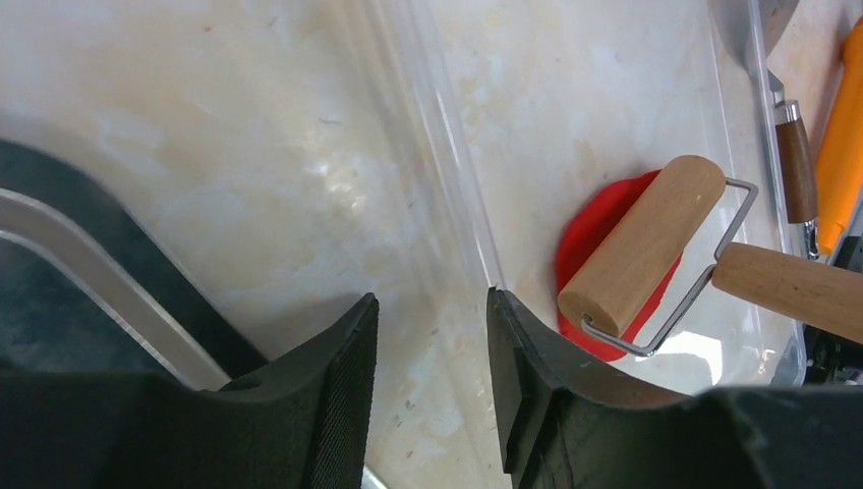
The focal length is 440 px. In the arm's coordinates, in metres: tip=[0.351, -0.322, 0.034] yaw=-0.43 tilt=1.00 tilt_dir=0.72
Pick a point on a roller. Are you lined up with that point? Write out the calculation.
Roller: pixel (798, 287)
Spot straight below the gripper: (414, 296)
Error right in the picture ≈ 0.120 m
Error up in the picture ≈ 0.004 m
Picture right, in the arm's axes = (cos(yaw), sin(yaw)) = (cos(-0.43), sin(-0.43)) = (0.909, -0.417)
Picture up, in the arm's axes = (-sin(yaw), cos(yaw)) = (0.417, 0.909)
Move = error right × picture right + error up × picture up = 0.120 × (0.909, -0.417) + 0.004 × (0.417, 0.909) = (0.111, -0.046) m
Goal = tip + move = (0.351, -0.322) + (0.111, -0.046) = (0.462, -0.368) m
Distance to move = √(0.111² + (-0.046)²) = 0.120 m
Lined up (within 0.02 m)? 0.120 ≥ 0.02, so no
